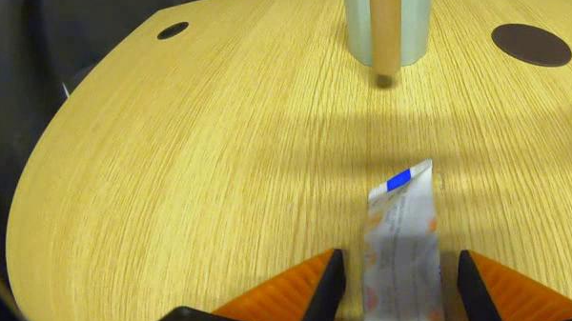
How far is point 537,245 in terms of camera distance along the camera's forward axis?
135mm

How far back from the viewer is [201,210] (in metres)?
0.225

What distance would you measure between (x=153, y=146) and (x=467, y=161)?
27.8 cm

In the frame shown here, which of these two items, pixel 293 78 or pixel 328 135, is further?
pixel 293 78

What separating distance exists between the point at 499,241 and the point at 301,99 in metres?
0.205

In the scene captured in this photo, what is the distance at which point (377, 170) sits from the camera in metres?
0.203

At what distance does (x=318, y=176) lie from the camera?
8.43 inches

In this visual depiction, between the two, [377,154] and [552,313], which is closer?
[552,313]

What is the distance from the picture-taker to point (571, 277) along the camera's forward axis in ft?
0.369

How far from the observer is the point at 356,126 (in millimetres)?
232

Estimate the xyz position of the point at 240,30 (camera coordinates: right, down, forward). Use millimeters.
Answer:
(-74, -196, 385)

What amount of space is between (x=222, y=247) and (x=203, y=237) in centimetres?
1.8

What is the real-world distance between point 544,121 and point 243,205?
25.1 cm

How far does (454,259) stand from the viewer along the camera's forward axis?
0.151 metres

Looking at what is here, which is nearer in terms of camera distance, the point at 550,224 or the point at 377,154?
the point at 550,224

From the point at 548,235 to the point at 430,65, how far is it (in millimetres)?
206

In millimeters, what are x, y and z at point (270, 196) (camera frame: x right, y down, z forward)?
(-12, 29, 216)

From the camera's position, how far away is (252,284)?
180 mm

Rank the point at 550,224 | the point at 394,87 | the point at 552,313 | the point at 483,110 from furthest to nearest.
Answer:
the point at 394,87
the point at 483,110
the point at 550,224
the point at 552,313

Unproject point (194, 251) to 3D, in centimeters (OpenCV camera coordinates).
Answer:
(-7.1, 7.4, 20.6)

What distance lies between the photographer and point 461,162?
18.7cm

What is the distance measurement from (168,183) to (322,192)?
5.31 inches

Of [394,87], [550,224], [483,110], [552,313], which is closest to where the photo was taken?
[552,313]
